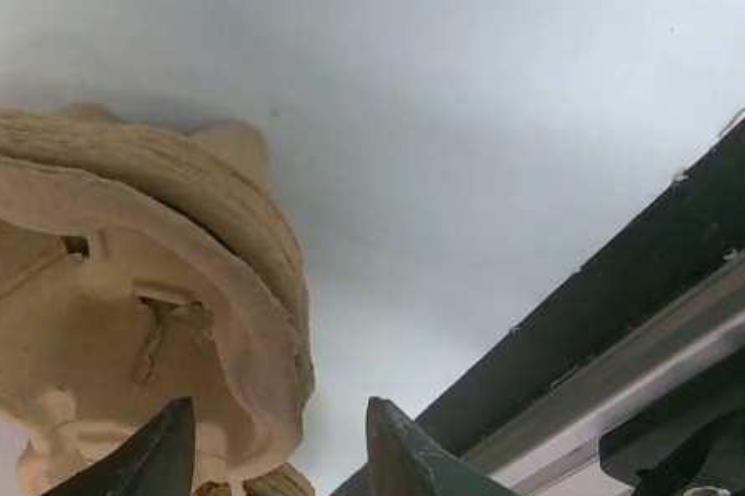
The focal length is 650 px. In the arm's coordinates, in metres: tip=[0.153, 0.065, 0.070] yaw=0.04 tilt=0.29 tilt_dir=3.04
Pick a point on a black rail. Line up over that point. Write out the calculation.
Black rail: pixel (615, 287)
Where the gripper would land: (338, 224)
Offset right in the image ≈ 0.083 m
Offset up in the image ≈ -0.021 m
Image right, in the arm's axes = (cos(yaw), sin(yaw)) = (cos(0.04), sin(0.04)) = (0.999, 0.040)
Image up, in the arm's axes = (-sin(yaw), cos(yaw)) = (-0.040, 0.999)
Move = offset right × image right + offset up × image up = 0.083 × (0.999, 0.040) + (-0.021) × (-0.040, 0.999) = (0.084, -0.018) m
New position = tip + move = (0.153, 0.065) + (0.084, -0.018) = (0.237, 0.047) m
Length of the move = √(0.084² + (-0.018)²) = 0.086 m
Lined up to begin with (within 0.02 m)? 0.086 ≥ 0.02, so no
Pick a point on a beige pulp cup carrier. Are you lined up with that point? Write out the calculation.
Beige pulp cup carrier: pixel (80, 270)
Where the gripper would land: (338, 224)
Offset right in the image ≈ -0.058 m
Offset up in the image ≈ 0.006 m, ignoring height (the point only appears below the landing spot because of the viewpoint)
Image right, in the arm's axes = (cos(yaw), sin(yaw)) = (cos(0.04), sin(0.04)) = (0.999, 0.040)
Image up, in the arm's axes = (-sin(yaw), cos(yaw)) = (-0.040, 0.999)
Move = offset right × image right + offset up × image up = -0.058 × (0.999, 0.040) + 0.006 × (-0.040, 0.999) = (-0.058, 0.004) m
New position = tip + move = (0.153, 0.065) + (-0.058, 0.004) = (0.095, 0.069) m
Length of the move = √((-0.058)² + 0.004²) = 0.058 m
Lined up (within 0.02 m)? 0.058 ≥ 0.02, so no
